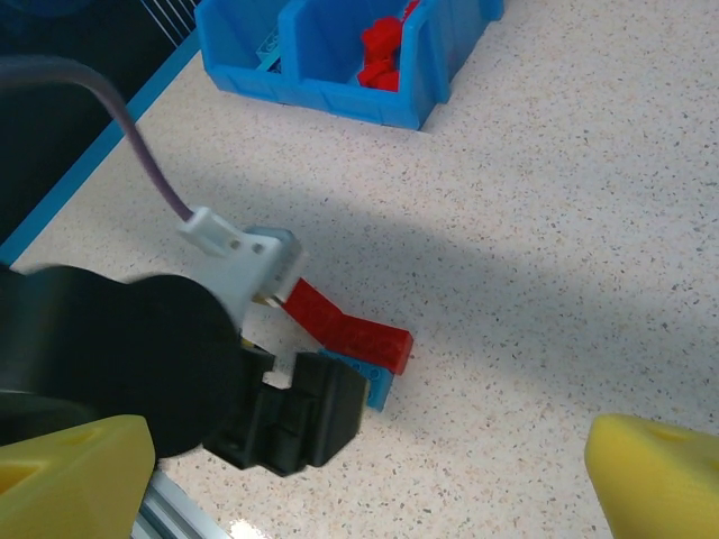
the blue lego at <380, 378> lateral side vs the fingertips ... Right
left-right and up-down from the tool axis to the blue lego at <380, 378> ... 1.2 centimeters right, 14.7 centimeters down
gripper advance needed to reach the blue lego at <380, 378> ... 19.7 centimeters
